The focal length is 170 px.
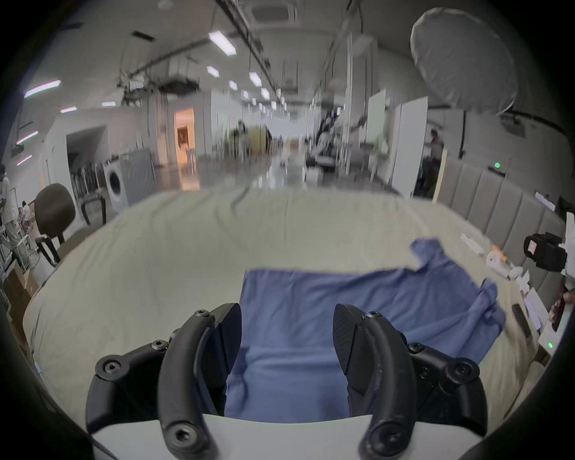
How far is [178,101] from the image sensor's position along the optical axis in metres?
4.774

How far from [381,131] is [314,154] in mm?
1662

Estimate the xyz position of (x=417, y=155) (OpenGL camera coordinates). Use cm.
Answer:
(208.2, 121.4, -205.2)

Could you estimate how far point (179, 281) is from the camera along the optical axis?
30.7 cm

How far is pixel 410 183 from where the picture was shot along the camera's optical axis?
7.714 ft

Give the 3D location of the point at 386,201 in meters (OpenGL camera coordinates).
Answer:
(0.541, 0.163, -0.832)

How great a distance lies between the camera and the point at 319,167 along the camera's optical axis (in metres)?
3.701

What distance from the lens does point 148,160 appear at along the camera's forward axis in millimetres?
1760

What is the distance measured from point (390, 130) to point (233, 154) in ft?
16.726

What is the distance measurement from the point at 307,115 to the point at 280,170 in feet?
12.548

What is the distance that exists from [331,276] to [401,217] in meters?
0.531

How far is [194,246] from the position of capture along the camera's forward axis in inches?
16.54

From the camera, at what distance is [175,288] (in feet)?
0.957

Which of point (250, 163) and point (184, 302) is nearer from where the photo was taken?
point (184, 302)

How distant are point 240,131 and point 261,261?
6.332 m

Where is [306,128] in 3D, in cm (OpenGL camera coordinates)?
(75.1, 417.4, -615.9)

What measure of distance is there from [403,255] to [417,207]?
59.5cm

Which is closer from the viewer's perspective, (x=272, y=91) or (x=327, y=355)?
(x=327, y=355)

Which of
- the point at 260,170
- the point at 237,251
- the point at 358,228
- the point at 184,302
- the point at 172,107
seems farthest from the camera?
the point at 172,107

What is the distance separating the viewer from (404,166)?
250.3 centimetres

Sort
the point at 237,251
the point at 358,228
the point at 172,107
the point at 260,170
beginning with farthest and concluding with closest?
the point at 172,107
the point at 260,170
the point at 358,228
the point at 237,251

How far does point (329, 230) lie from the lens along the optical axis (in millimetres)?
520

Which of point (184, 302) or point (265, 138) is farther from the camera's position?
point (265, 138)
